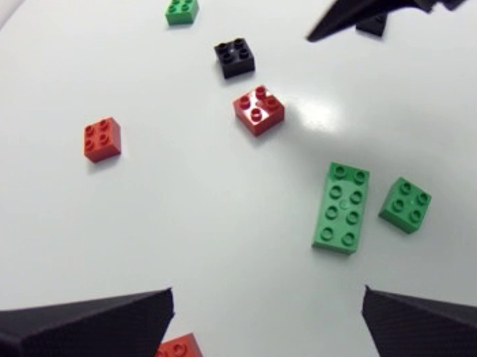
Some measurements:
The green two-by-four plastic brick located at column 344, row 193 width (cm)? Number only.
3.1
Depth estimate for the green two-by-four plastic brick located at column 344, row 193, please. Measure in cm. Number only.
22.1
